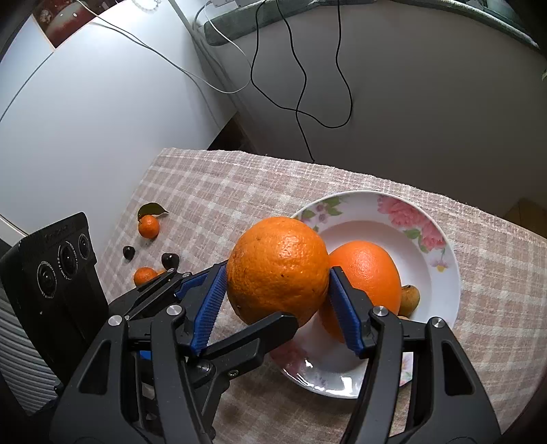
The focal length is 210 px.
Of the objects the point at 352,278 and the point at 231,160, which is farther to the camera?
the point at 231,160

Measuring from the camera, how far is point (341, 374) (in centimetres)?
12.4

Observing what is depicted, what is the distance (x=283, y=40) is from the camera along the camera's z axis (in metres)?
0.328

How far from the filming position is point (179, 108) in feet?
1.495

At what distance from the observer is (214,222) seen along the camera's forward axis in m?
0.267

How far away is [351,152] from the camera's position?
0.569 meters

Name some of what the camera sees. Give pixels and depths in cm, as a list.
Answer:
- leaf (150, 210): 29.5 cm
- white flowered plate (441, 269): 12.9 cm
- checked tablecloth (219, 191): 29.0 cm
- small brown fruit (408, 295): 13.0 cm

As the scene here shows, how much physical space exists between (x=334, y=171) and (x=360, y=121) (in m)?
0.315

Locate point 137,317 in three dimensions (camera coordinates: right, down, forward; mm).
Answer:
(-95, 71, 111)

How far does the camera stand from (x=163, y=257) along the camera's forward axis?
9.81 inches

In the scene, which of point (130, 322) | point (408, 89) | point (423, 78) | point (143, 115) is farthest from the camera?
point (143, 115)

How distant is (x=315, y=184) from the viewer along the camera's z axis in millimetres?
242

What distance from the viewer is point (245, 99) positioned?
55.5 centimetres

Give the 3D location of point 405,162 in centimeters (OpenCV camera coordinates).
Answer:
(36.2, -14.6, 49.1)

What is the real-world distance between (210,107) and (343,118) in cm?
37.3

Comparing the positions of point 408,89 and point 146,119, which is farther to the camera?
point 146,119

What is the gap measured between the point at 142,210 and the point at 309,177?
0.255 m

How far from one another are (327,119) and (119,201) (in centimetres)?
54.6
